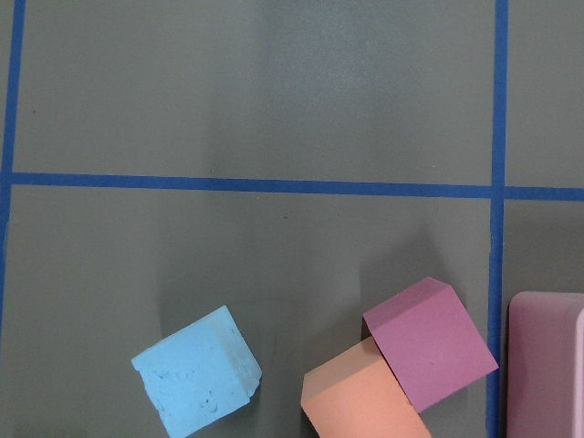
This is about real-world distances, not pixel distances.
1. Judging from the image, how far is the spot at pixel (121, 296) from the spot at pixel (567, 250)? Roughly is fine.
~0.35 m
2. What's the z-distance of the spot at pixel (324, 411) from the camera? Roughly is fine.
Looks like 0.27 m.
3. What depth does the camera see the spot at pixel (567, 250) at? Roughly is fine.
0.32 m, roughly.
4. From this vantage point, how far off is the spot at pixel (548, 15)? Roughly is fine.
It's roughly 0.33 m from the lens.
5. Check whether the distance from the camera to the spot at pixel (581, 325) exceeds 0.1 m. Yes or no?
Yes.
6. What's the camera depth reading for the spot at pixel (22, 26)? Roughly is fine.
Estimated at 0.36 m.
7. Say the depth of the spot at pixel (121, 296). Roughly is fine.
Its depth is about 0.35 m.
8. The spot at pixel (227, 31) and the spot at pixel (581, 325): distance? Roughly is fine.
It's about 0.32 m.
